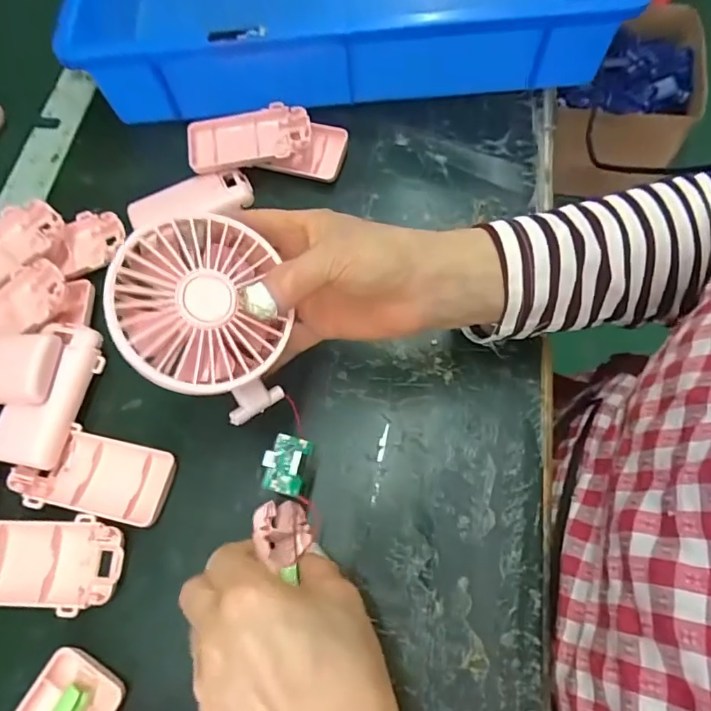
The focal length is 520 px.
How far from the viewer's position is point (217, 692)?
21.2 centimetres

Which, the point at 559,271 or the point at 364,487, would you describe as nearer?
the point at 559,271

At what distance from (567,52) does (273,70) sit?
0.230 meters

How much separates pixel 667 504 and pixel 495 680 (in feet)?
0.499

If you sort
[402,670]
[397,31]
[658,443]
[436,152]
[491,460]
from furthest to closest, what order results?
[436,152] > [397,31] > [491,460] > [402,670] > [658,443]

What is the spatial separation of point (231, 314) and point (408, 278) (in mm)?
89

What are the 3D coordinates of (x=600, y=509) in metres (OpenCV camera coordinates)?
(0.120, 0.076, 0.253)

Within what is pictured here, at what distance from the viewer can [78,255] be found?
0.401m

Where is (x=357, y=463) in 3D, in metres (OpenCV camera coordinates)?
(0.002, 0.069, 0.331)

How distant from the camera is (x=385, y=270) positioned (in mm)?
256

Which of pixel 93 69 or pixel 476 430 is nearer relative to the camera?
pixel 476 430

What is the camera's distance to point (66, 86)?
0.463 m

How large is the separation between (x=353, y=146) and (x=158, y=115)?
16.8 centimetres

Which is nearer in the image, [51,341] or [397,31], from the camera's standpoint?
[51,341]

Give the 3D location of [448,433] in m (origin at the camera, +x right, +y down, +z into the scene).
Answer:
(0.060, 0.050, 0.332)

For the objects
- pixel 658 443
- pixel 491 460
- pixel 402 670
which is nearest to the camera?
pixel 658 443

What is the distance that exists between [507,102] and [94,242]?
357mm

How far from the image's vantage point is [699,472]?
0.592ft

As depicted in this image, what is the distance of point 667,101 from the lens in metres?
1.075

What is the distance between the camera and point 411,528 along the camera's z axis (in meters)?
0.310

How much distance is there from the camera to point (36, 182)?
42.9cm

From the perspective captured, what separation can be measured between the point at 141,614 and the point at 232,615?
11.8 cm

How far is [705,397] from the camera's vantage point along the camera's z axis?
202mm
